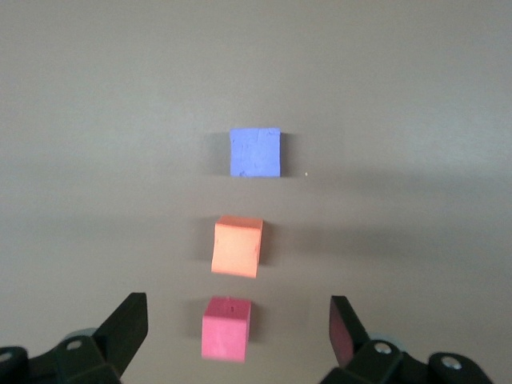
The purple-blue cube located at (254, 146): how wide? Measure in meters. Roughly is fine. I'd put it at 0.06 m.
